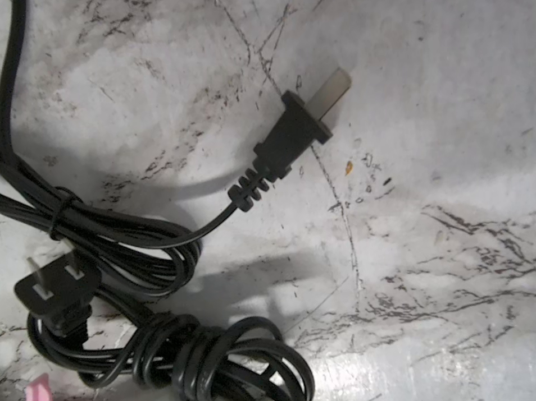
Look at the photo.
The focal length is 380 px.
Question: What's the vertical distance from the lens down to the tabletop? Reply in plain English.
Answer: It's 14.9 cm up.

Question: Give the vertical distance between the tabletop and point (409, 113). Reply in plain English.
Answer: It's 0.0 cm up.

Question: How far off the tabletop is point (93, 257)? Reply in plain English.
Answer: Its height is 1.5 cm.

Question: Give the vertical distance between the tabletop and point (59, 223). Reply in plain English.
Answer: Its height is 1.5 cm.

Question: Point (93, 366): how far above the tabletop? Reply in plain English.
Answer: It's 2.2 cm up.

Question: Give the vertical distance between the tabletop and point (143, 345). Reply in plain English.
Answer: It's 2.6 cm up.

